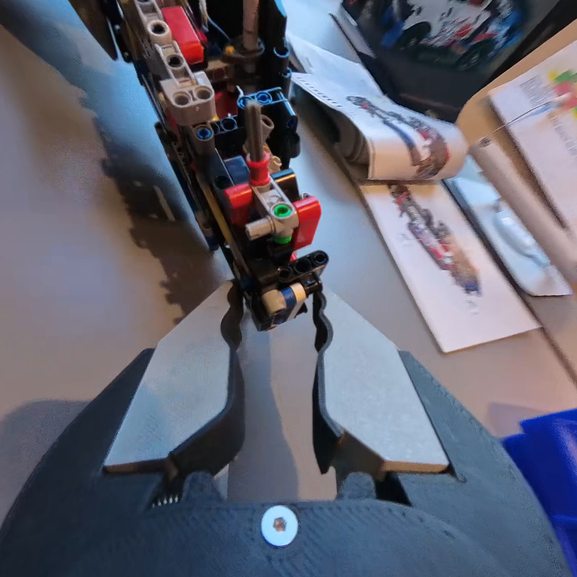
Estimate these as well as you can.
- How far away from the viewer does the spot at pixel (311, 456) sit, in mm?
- I'd say 170 millimeters.
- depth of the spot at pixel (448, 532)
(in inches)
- 1.8 inches.
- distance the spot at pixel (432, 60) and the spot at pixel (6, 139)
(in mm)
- 638 millimeters or so.
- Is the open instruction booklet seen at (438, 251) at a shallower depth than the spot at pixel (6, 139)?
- no
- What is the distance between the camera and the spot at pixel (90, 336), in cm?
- Roughly 14.9 centimeters from the viewpoint.
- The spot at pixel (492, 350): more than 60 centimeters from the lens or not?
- no
